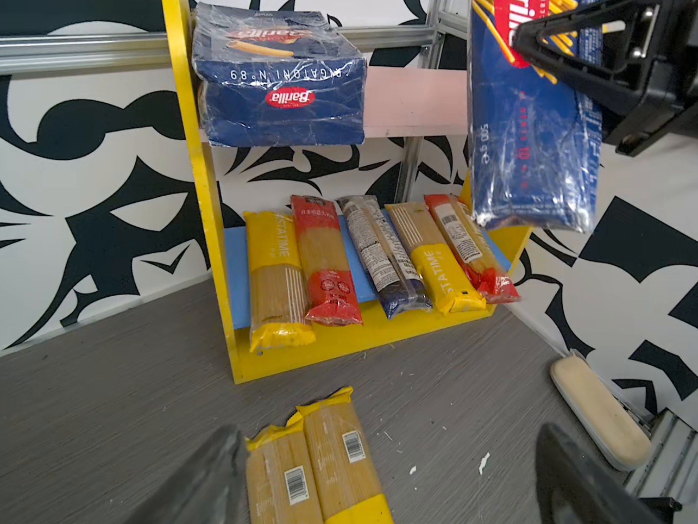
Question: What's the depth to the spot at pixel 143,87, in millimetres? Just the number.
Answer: 560

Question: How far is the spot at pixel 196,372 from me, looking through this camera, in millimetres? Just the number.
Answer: 633

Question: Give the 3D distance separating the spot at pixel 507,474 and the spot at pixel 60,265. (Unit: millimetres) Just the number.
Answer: 770

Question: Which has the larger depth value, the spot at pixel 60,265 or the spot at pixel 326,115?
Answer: spot at pixel 60,265

